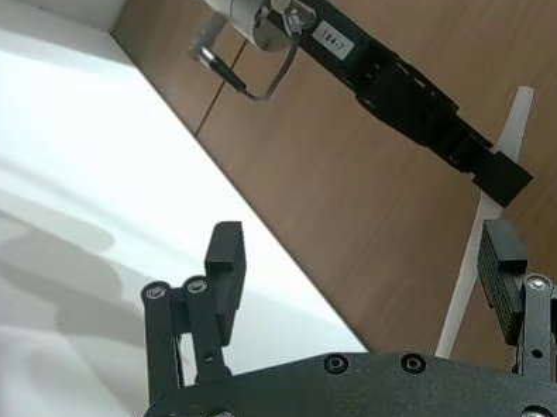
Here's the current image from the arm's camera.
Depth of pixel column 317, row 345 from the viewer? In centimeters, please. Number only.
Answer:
50.7
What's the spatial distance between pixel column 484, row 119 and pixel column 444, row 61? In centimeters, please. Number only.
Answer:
7.7
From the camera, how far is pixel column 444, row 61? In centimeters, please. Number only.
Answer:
51.8
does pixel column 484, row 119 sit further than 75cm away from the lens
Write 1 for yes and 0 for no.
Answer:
0
